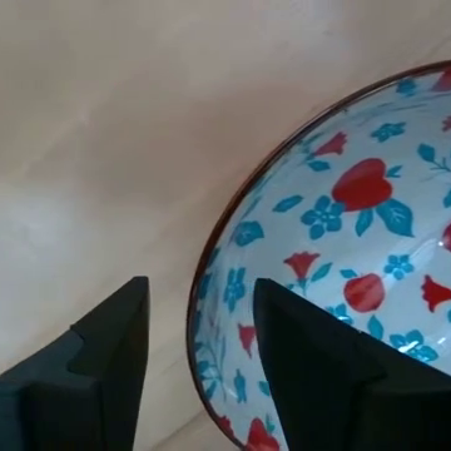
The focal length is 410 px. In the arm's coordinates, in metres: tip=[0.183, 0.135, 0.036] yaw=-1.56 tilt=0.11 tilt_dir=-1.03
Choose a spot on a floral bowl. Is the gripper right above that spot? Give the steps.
Floral bowl: pixel (399, 214)
Where the gripper would land: (187, 242)
Offset right in the image ≈ 0.070 m
Offset up in the image ≈ 0.014 m
Image right, in the arm's axes = (cos(yaw), sin(yaw)) = (cos(-1.56), sin(-1.56)) = (0.011, -1.000)
Image up, in the arm's axes = (-sin(yaw), cos(yaw)) = (1.000, 0.011)
Move = offset right × image right + offset up × image up = 0.070 × (0.011, -1.000) + 0.014 × (1.000, 0.011) = (0.015, -0.070) m
New position = tip + move = (0.183, 0.135) + (0.015, -0.070) = (0.198, 0.065) m
Length of the move = √(0.015² + (-0.070)²) = 0.072 m
Lined up (within 0.02 m)? 0.072 ≥ 0.02, so no
